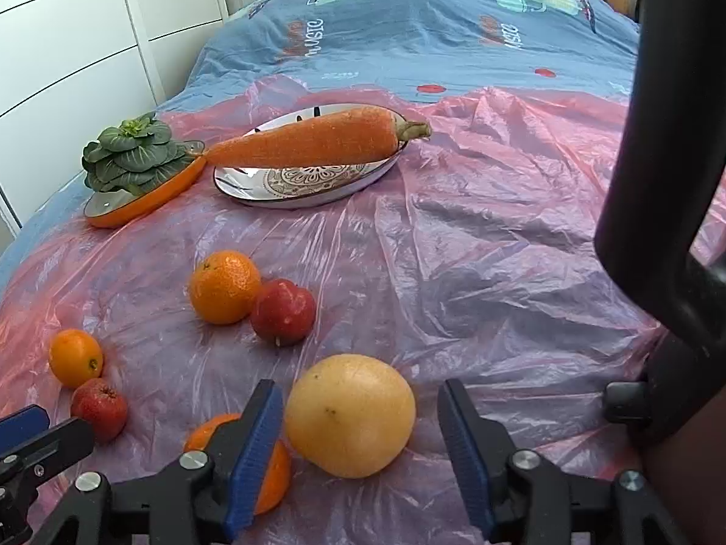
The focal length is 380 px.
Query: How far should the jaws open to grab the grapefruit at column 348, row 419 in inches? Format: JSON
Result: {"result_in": 1.9}
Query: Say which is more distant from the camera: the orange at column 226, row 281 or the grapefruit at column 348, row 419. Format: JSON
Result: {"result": "orange"}
